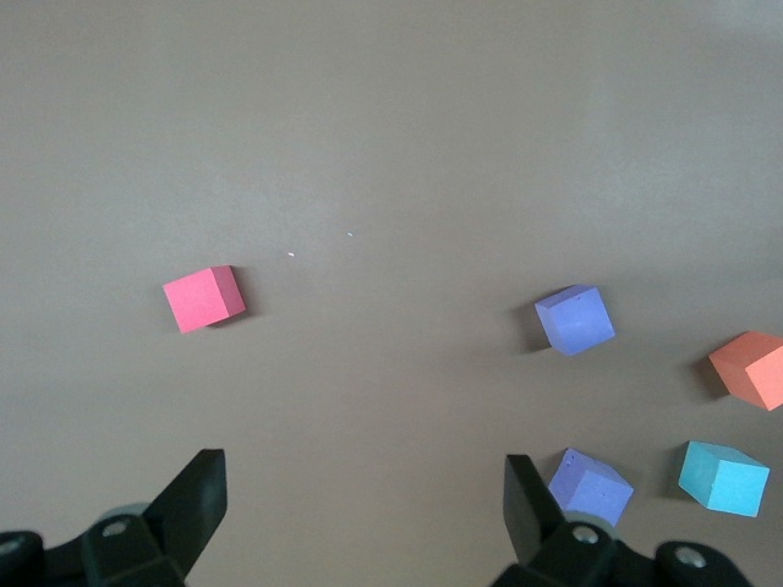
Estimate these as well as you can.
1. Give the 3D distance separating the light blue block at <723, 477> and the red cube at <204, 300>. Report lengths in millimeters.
629 millimeters
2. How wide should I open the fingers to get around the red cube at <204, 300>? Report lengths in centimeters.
7.9 centimeters wide.
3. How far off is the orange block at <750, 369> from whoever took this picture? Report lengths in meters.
Close to 0.528 meters.
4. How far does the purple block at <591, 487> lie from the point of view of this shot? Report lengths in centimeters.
Looks like 54.8 centimeters.
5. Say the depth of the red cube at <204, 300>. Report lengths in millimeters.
It's about 528 millimeters away.
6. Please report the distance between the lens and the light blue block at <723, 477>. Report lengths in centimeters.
Close to 54.5 centimeters.
